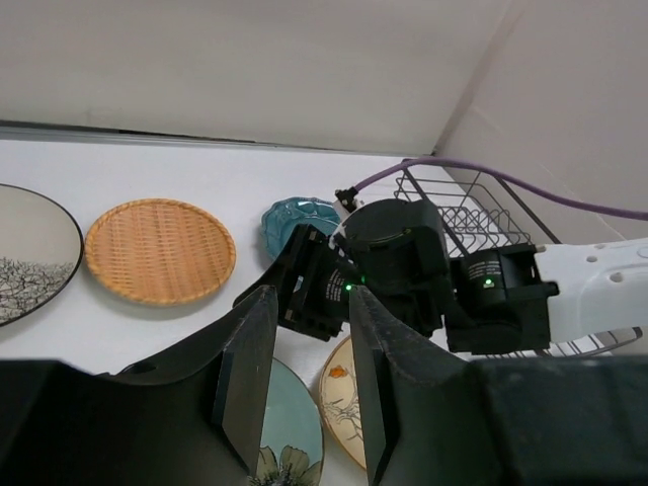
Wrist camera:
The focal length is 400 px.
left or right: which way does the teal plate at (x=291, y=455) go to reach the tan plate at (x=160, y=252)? Left.
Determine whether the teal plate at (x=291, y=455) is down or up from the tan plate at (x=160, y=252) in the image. Down.
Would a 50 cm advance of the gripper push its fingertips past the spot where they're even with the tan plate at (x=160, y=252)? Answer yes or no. Yes.
